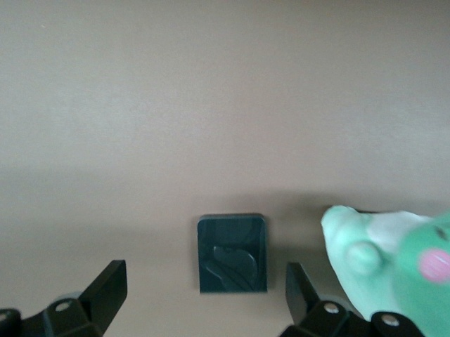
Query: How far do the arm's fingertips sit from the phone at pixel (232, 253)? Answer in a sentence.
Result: From the end effector fingertips to the phone at pixel (232, 253) it is 0.130 metres.
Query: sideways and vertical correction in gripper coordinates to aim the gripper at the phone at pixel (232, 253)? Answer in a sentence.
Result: To line the gripper up with the phone at pixel (232, 253) in its own frame, it should move 0.018 metres to the right and 0.043 metres down.
